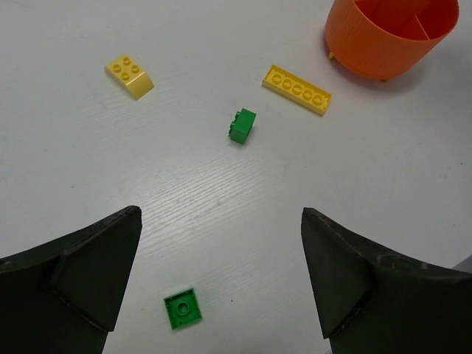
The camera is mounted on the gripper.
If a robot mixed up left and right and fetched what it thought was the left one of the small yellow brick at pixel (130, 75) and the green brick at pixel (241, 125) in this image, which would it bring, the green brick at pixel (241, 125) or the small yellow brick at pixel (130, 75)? the green brick
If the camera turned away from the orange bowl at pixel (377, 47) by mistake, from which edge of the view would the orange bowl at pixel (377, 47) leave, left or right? right
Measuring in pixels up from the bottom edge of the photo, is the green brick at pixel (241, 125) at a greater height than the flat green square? yes
